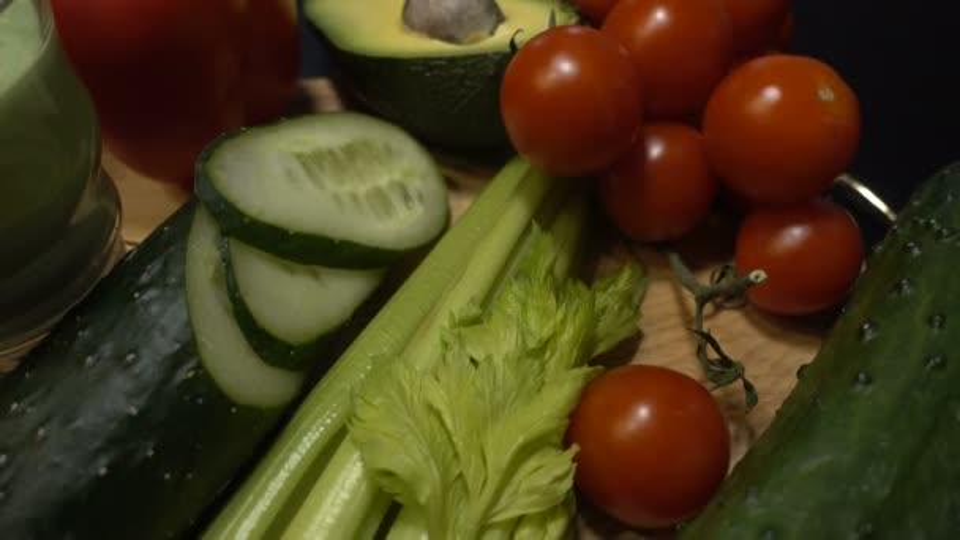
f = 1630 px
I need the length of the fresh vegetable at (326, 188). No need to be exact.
~50mm.
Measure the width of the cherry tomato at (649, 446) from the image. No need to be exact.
~31mm.
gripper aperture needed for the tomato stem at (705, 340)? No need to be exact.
~17mm.
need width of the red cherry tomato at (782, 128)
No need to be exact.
~32mm.
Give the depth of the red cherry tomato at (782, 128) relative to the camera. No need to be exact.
~327mm.
